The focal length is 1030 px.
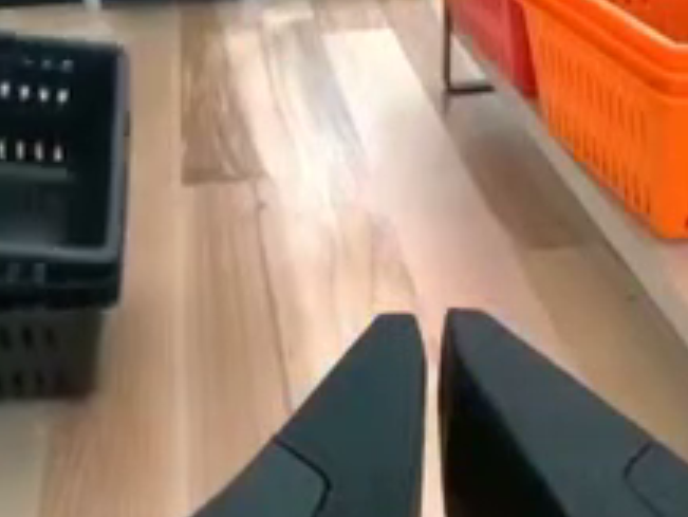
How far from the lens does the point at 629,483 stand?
0.07m

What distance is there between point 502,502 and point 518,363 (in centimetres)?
1.5

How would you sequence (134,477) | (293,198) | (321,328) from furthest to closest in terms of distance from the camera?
(293,198) → (321,328) → (134,477)

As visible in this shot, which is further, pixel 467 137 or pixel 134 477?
pixel 467 137

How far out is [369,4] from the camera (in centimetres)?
73.2

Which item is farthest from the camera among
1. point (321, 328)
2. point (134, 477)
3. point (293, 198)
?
point (293, 198)

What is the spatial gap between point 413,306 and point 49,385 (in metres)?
0.14

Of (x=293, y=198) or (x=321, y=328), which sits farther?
(x=293, y=198)

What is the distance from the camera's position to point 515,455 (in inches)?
2.94

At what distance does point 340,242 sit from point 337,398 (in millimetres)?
369

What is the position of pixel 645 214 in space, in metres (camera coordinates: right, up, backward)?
(0.105, 0.016, -0.359)

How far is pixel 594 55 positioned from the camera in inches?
13.87

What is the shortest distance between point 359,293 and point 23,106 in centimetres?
16.1

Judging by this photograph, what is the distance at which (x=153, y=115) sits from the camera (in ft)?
1.89

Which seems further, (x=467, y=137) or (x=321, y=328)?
(x=467, y=137)

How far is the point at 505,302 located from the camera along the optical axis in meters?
0.41

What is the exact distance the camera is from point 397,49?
0.65m

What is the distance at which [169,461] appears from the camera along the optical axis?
1.101ft

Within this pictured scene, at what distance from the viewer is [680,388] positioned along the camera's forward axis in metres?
0.36

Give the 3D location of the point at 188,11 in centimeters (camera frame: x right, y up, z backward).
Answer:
(-11.4, 18.1, -73.3)

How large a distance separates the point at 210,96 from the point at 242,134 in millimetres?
57

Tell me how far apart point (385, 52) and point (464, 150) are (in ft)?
0.49

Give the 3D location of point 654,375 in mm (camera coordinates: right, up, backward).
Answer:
(109, -41, -365)
